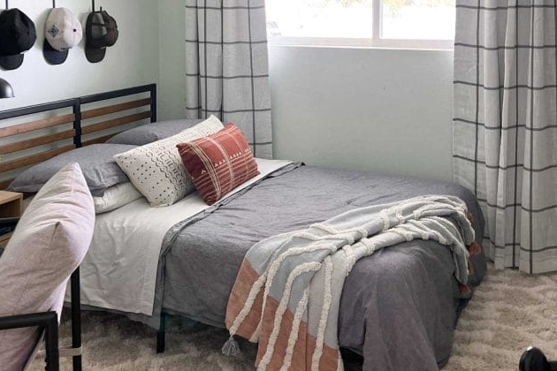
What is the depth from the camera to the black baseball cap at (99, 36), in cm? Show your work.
Opposite edges: (100, 8), (100, 62)
Real size parallel to the image plane ≈ 30.3 cm
Size in pixels = 62 - 8 = 54 px
Focal length ≈ 810 px
Depth = focal length × real size / size in pixels = 810 × 30.3 / 54 = 454.5 cm
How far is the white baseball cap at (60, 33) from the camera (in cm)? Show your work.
Opposite edges: (62, 7), (59, 65)
Real size parallel to the image plane ≈ 30.0 cm
Size in pixels = √((62 - 59)² + (65 - 7)²) = 58 px
Depth = focal length × real size / size in pixels = 810 × 30.0 / 58 = 419.0 cm
